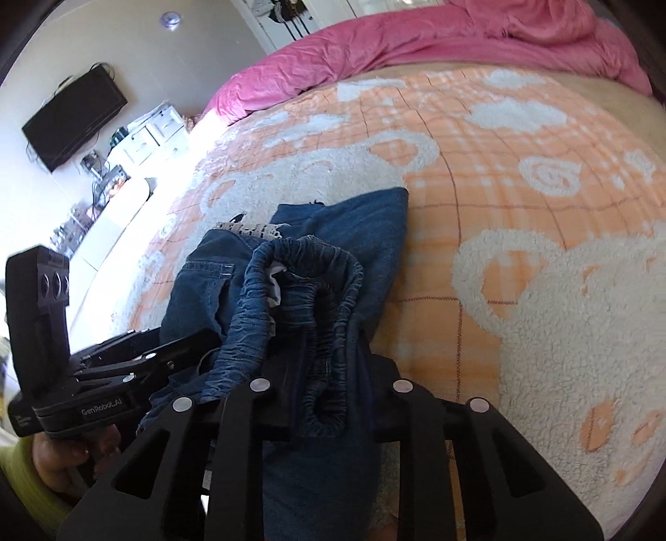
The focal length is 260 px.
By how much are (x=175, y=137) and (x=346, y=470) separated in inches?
75.88

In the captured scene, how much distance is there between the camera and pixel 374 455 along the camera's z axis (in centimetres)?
9.3

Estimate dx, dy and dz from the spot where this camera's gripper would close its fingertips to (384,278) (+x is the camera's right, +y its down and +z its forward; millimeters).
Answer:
(28, -34, 6)

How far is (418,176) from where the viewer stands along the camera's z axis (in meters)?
0.208

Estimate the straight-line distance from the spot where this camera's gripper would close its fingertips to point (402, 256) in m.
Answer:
0.075

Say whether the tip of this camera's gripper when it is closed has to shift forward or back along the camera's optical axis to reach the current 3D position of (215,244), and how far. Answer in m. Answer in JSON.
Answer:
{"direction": "forward", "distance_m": 0.051}

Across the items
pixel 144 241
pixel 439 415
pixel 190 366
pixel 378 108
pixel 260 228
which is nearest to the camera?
pixel 439 415

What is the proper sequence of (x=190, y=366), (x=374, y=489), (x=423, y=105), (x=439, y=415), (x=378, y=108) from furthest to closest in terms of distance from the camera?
1. (x=378, y=108)
2. (x=423, y=105)
3. (x=190, y=366)
4. (x=374, y=489)
5. (x=439, y=415)

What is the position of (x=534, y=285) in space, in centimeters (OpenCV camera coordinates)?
(11.4, 0.6, 11.0)

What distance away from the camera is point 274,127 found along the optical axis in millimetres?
488

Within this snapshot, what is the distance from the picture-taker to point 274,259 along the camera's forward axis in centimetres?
12.6

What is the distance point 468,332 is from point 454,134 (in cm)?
22.2

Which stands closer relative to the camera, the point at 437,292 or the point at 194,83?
the point at 437,292

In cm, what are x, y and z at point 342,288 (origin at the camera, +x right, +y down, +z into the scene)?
(0.6, 0.7, 13.2)

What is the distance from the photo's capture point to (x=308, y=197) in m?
0.261

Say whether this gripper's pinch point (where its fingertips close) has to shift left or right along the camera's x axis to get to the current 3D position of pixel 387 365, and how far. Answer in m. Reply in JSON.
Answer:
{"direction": "right", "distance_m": 0.020}

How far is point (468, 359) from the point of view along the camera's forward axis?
106 millimetres

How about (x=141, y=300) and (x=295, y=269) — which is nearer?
(x=295, y=269)

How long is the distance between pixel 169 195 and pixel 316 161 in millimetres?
473

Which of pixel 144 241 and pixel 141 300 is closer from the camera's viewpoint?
pixel 141 300

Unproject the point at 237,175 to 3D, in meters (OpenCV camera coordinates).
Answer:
(-0.160, -0.169, 0.394)

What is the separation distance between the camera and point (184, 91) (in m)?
1.555

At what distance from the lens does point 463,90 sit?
11.23 inches

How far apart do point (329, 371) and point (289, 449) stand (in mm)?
46

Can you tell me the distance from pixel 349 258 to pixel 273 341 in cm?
5.8

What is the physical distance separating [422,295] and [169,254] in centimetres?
36.2

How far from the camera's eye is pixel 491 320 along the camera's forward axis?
112 millimetres
